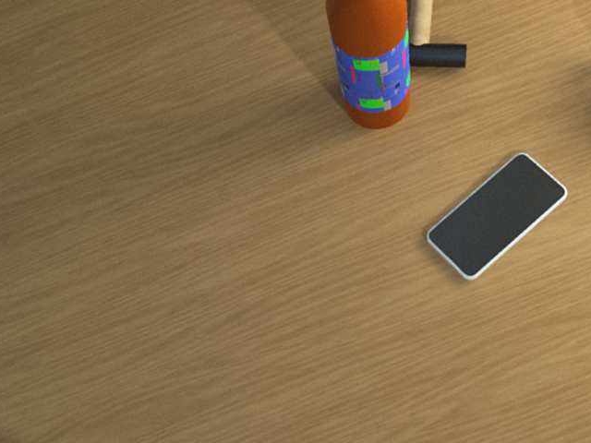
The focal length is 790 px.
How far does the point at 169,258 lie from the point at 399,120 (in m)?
0.303

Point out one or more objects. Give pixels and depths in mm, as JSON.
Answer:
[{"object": "phone", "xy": [496, 216], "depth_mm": 840}, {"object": "hammer", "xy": [422, 43], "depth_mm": 909}]

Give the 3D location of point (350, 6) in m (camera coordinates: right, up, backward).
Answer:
(0.049, 0.193, -0.717)

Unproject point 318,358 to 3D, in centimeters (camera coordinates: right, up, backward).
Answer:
(2.3, -14.2, -82.4)

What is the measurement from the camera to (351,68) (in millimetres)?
796

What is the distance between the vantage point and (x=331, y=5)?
0.738m

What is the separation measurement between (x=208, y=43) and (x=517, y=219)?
1.414 ft

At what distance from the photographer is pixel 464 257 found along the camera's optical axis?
829 millimetres

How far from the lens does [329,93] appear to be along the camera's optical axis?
933 mm

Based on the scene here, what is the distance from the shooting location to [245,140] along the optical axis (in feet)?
3.044

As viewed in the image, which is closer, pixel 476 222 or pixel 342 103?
pixel 476 222

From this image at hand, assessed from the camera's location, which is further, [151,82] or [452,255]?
[151,82]

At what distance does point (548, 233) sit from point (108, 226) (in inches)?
19.16

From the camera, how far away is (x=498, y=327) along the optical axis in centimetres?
80.7

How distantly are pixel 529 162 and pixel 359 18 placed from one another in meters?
0.263

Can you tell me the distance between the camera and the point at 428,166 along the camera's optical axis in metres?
0.880

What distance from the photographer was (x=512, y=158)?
86.1 cm
